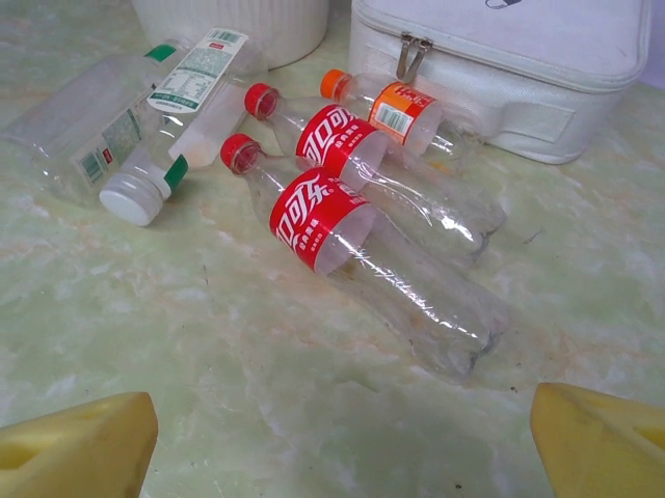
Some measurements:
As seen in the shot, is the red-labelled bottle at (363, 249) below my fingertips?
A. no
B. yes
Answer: A.
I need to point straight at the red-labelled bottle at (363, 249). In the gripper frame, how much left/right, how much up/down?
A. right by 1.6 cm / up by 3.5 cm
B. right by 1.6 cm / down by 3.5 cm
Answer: B.
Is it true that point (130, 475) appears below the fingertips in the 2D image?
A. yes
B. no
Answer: A.
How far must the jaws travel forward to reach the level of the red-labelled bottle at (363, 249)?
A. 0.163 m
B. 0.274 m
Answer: A.
